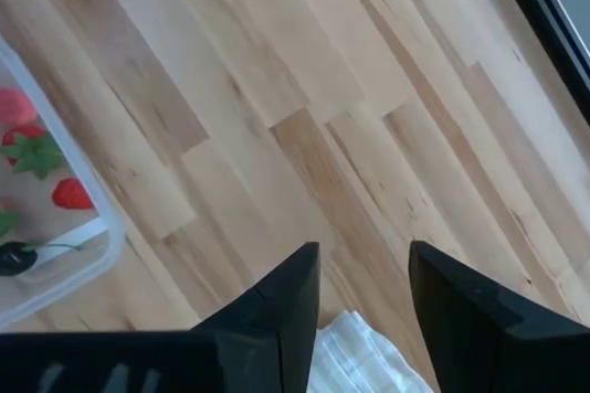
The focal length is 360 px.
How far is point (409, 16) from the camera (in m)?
0.334
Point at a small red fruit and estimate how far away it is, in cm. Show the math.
Pixel: (71, 199)
Edges: (72, 178), (72, 209)
Apparent span = 209 - 178 = 31 px
Actual span ≈ 2.3 cm
Depth = focal length · actual span / apparent span = 360 · 2.3 / 31 = 26.7 cm
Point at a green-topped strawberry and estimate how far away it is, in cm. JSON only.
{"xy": [30, 149], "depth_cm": 24.9}
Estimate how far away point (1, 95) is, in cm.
25.6
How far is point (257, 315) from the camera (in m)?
0.063
